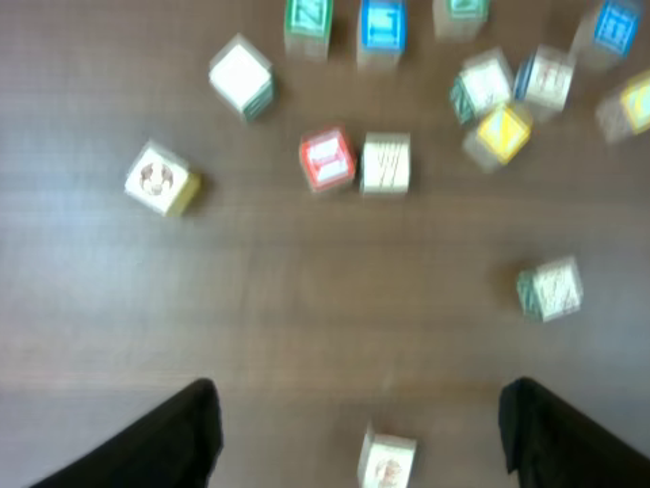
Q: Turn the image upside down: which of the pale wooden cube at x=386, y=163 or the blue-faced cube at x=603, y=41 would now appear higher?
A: The pale wooden cube
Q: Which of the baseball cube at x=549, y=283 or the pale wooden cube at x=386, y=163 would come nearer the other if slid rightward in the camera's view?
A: The pale wooden cube
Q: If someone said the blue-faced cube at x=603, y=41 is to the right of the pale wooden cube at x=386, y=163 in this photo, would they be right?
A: Yes
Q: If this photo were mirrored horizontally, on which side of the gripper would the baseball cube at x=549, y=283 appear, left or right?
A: Left
